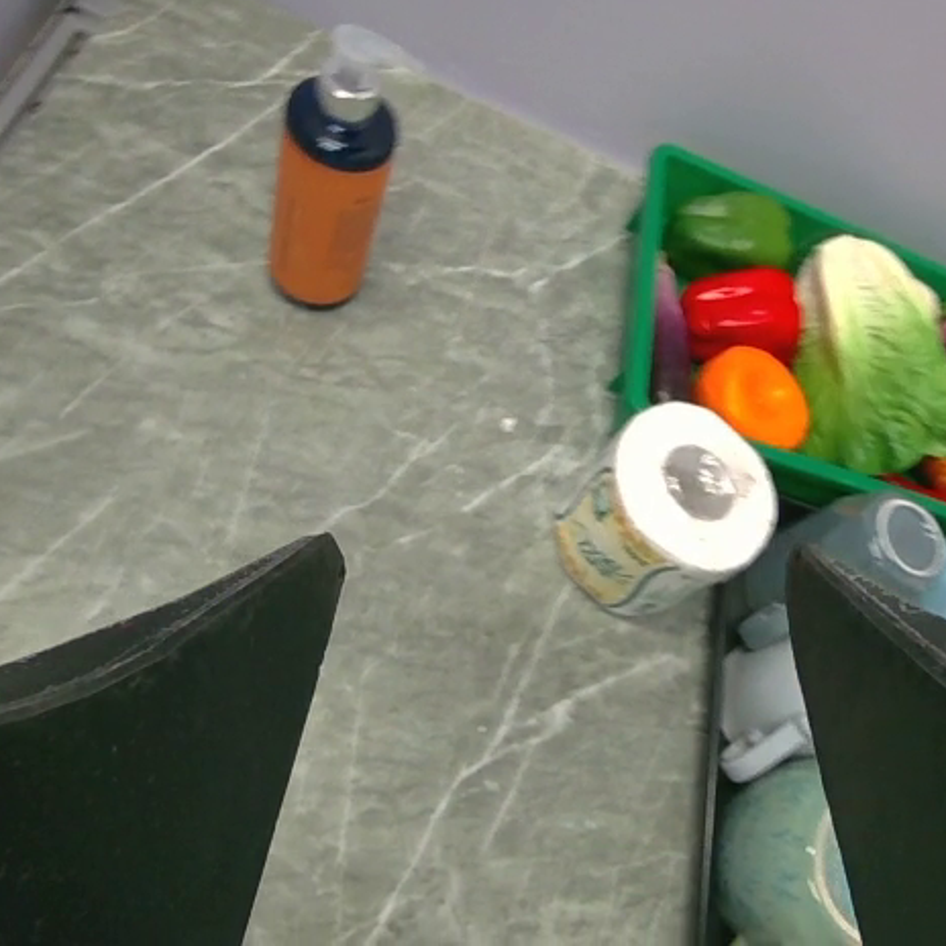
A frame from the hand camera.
Q1. Nudge the roll a little rightward in the picture: are the orange soap bottle at (341, 131) and the roll then closer together or further apart?
A1. further apart

Q2. If the orange soap bottle at (341, 131) started tipping sideways toward the roll, which side of the orange soap bottle at (341, 131), left or right as the camera sees it, would need a brace?
A2. right

Q3. In top-left-origin pixel coordinates, would checking whether the y of the roll is below the y of the orange soap bottle at (341, 131) numerically return true?
A3. no

